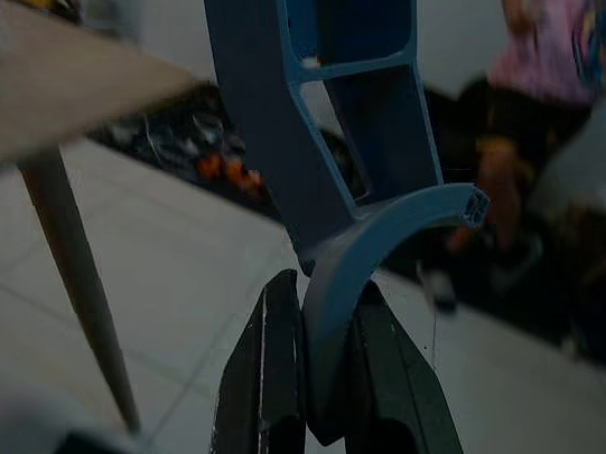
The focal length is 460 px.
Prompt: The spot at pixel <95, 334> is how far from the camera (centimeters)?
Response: 66.5 cm

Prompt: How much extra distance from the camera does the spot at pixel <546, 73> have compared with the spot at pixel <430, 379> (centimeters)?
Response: 116.4 cm

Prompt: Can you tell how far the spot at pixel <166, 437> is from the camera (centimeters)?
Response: 88.3 cm

